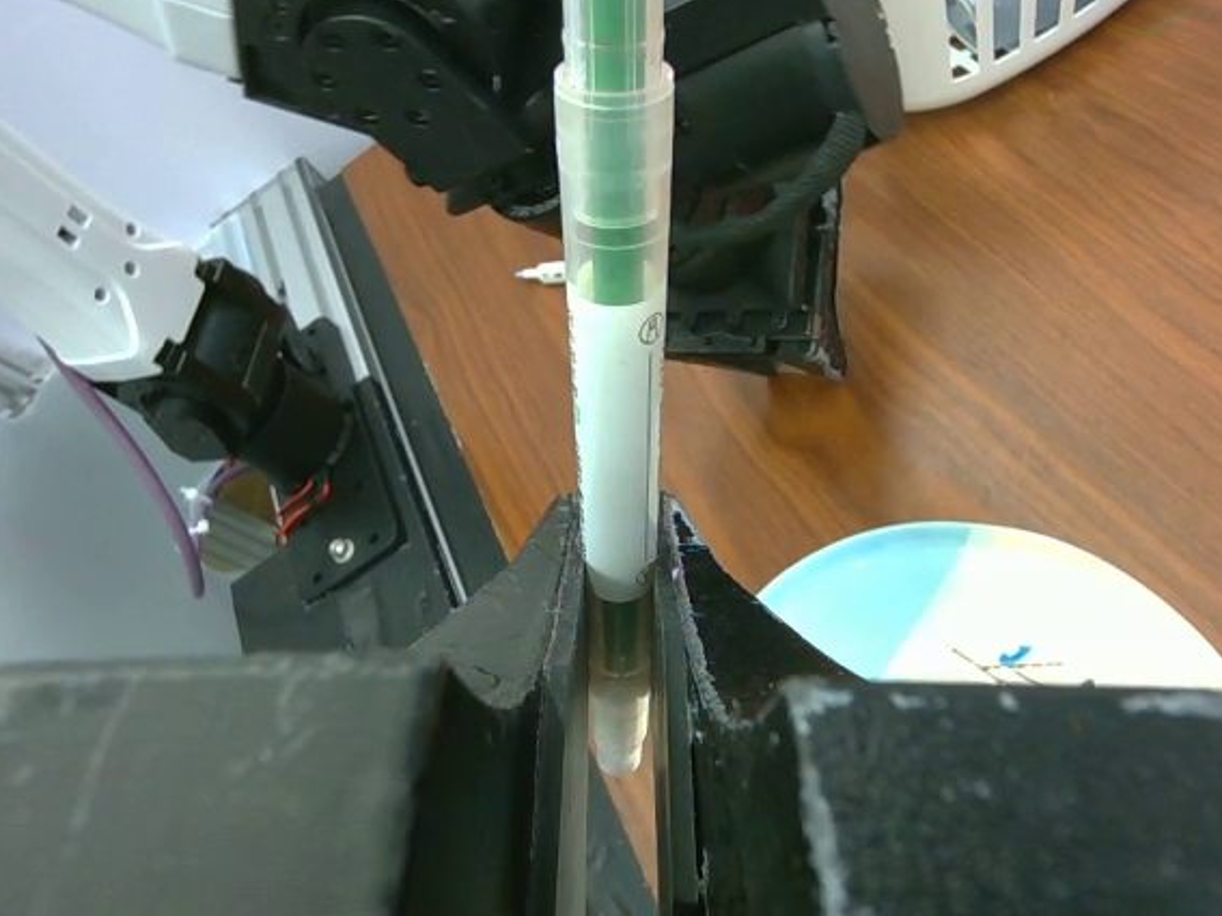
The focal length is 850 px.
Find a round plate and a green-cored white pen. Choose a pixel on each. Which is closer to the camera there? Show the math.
Round plate: at (936, 602), depth ≈ 33.8 cm
Green-cored white pen: at (615, 80), depth ≈ 7.3 cm
Depths: 7.3 < 33.8
Answer: green-cored white pen
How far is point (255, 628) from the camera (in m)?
0.479
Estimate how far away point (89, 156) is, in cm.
62.7
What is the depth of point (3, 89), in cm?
57.2
